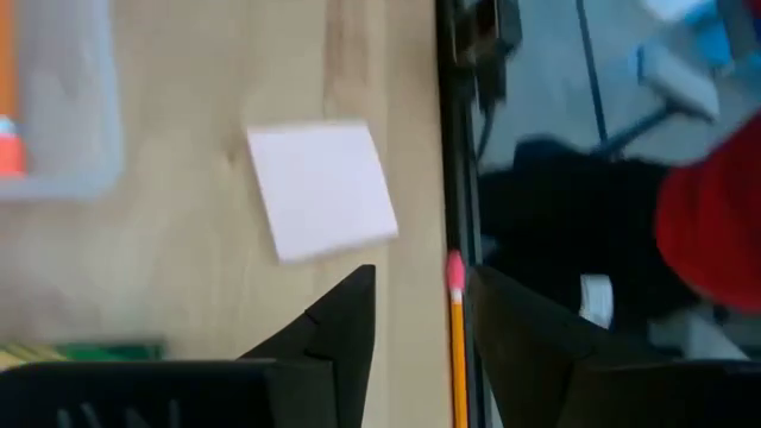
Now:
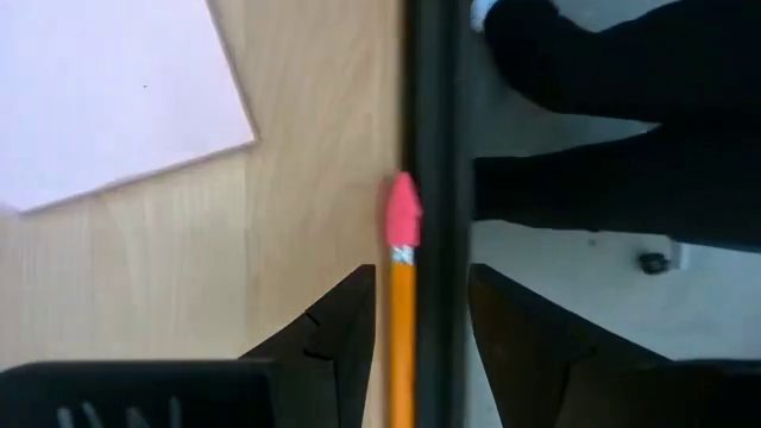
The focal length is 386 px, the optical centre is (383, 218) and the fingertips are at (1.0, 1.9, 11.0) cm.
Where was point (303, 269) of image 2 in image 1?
[413, 310]
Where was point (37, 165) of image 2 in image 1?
[295, 236]
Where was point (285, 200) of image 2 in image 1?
[405, 272]
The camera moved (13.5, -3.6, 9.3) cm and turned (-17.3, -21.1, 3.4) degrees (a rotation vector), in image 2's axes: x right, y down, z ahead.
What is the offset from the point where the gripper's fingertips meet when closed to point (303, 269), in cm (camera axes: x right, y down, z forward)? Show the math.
In image 1: (413, 310)
Lens distortion: small
Corrected for the turn = (413, 310) rotated by (17.3, 21.1, -3.4) degrees = (568, 187)
Parallax in x = 568 − 303 = 265 px
Pixels from centre = 568 − 383 = 185 px
Depth = (focal length × move right − pixels from centre × move ahead) ÷ parallax = (386 × 13.5 − 185 × 9.3) ÷ 265 = (5211 − 1720.5) ÷ 265 = 3490.5 ÷ 265 = 13.2 cm
Right of the camera = (x − centre x) × depth ÷ focal length = (303 − 383) × 13.2 ÷ 386 = -2.7 cm
Down from the camera = (y − centre y) × depth ÷ focal length = (269 − 218) × 13.2 ÷ 386 = 1.7 cm
Offset = (right, down, depth) − fingertips = (-2.7, 1.7, 13.2) − (1.0, 1.9, 11.0) = (-3.7, -0.2, 2.2) cm
Between the fingers? no
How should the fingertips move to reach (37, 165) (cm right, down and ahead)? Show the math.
In image 1: (295, 236)
Lens distortion: small
Corrected for the turn = (295, 236) rotated by (17.3, 21.1, -3.4) degrees = (437, 118)
Parallax in x = 437 − 37 = 400 px
Pixels from centre = 437 − 383 = 54 px
Depth = (focal length × move right − pixels from centre × move ahead) ÷ parallax = (386 × 13.5 − 54 × 9.3) ÷ 400 = (5211 − 502.2) ÷ 400 = 4708.8 ÷ 400 = 11.8 cm
Right of the camera = (x − centre x) × depth ÷ focal length = (37 − 383) × 11.8 ÷ 386 = -10.6 cm
Down from the camera = (y − centre y) × depth ÷ focal length = (165 − 218) × 11.8 ÷ 386 = -1.6 cm
Offset = (right, down, depth) − fingertips = (-10.6, -1.6, 11.8) − (1.0, 1.9, 11.0) = (-11.6, -3.5, 0.8) cm
Between the fingers? no
